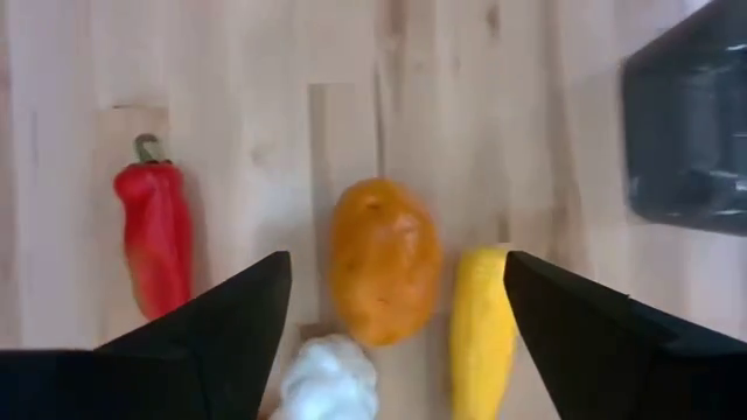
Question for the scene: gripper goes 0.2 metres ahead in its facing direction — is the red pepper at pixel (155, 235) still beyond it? No
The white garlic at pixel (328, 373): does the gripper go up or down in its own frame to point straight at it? Move down.
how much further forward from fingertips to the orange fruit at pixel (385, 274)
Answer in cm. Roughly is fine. That'd be 7 centimetres.
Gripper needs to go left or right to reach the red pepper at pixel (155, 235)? From what I can see, left.
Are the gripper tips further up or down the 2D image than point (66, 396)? In the 2D image, the gripper tips appear further up.
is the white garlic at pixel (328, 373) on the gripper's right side No
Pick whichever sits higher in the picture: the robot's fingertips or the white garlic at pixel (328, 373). In the picture, the robot's fingertips appear higher than the white garlic at pixel (328, 373).
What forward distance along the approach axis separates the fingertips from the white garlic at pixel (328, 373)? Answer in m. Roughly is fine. 0.06 metres or so.
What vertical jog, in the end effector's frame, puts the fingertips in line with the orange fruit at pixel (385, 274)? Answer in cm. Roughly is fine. The gripper should go 4 centimetres down.
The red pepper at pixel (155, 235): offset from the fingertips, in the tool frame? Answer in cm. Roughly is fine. It's 13 centimetres left, 3 centimetres down and 9 centimetres forward in the gripper's frame.
